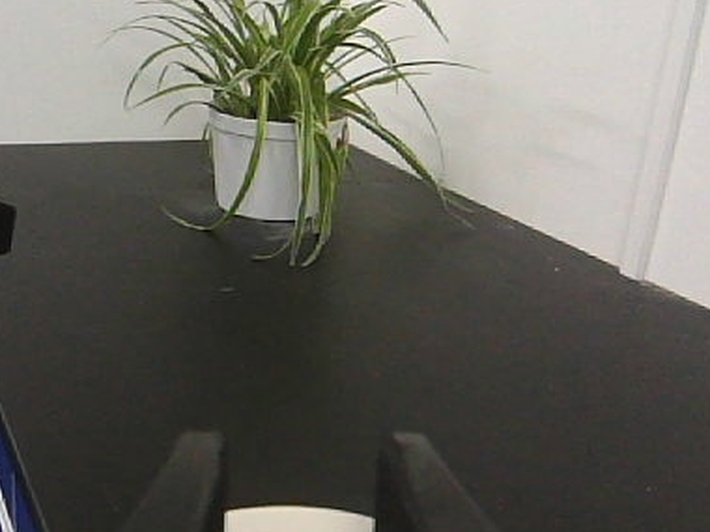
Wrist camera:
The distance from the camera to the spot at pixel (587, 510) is 65.4 cm.
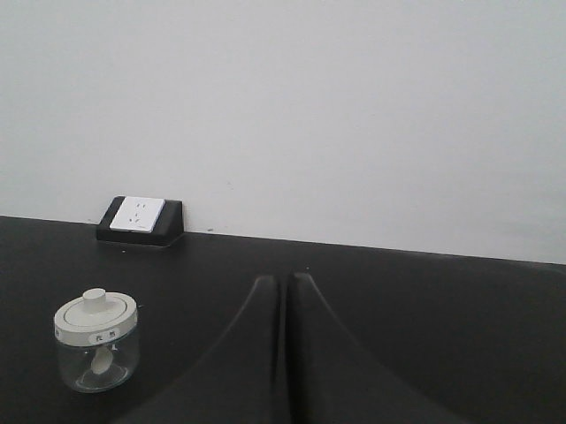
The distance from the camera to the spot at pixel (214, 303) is 64.9 cm.
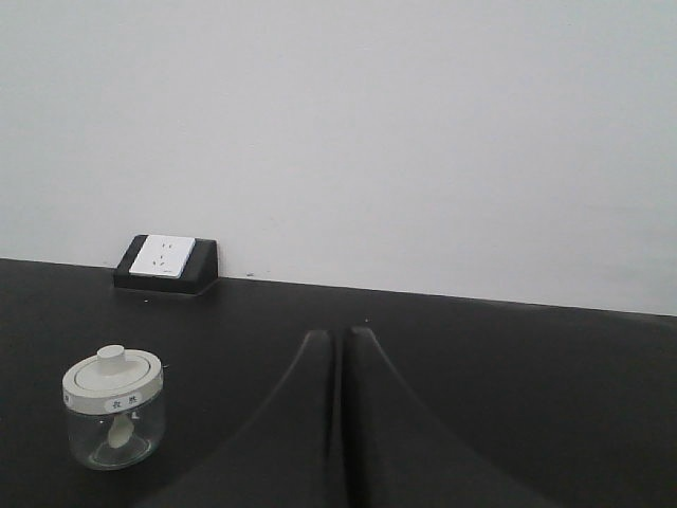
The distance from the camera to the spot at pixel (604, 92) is 75.5 cm.
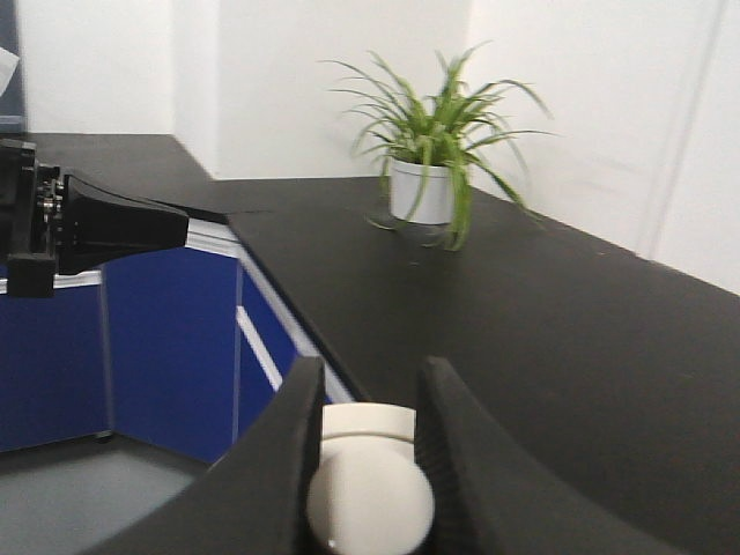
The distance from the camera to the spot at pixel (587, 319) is 87.3 cm.
